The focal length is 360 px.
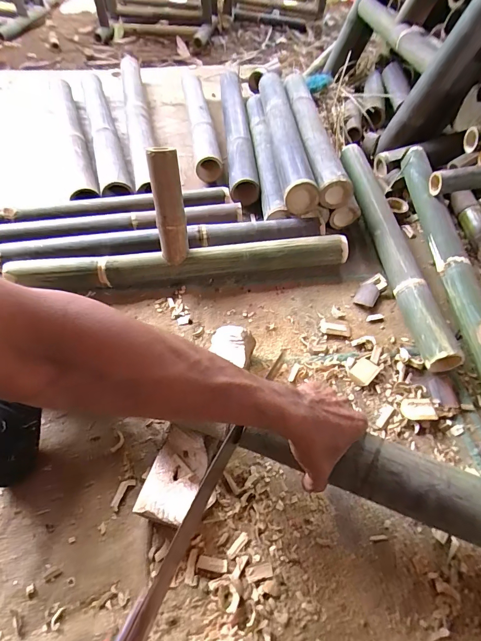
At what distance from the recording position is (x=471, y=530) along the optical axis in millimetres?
397

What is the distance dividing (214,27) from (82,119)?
5.240ft

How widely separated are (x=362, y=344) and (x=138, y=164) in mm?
866

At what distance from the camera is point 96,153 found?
938 mm

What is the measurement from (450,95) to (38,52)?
2192 millimetres

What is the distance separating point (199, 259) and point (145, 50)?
6.931 feet

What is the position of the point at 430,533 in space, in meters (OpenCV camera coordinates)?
(0.246, 0.276, 0.464)

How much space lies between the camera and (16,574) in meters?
0.435

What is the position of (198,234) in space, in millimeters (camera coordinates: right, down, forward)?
(-87, -177, 735)

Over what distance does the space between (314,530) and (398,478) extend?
0.144 metres

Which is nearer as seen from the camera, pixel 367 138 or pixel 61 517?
pixel 61 517

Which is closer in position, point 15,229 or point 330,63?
point 15,229

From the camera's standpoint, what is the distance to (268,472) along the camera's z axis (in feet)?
1.675

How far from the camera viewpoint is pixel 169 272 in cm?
70.0

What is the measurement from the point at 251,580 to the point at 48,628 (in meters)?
0.236

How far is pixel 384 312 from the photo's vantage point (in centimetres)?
69.1

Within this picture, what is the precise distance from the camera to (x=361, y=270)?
0.764 meters

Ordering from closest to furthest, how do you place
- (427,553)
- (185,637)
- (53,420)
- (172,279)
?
(185,637)
(427,553)
(53,420)
(172,279)

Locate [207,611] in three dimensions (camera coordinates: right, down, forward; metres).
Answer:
(-0.039, 0.340, 0.416)

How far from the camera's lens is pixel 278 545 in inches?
18.00

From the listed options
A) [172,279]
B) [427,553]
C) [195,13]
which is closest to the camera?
[427,553]

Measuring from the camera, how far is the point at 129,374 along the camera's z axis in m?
0.264

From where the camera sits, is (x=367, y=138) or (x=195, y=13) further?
(x=195, y=13)
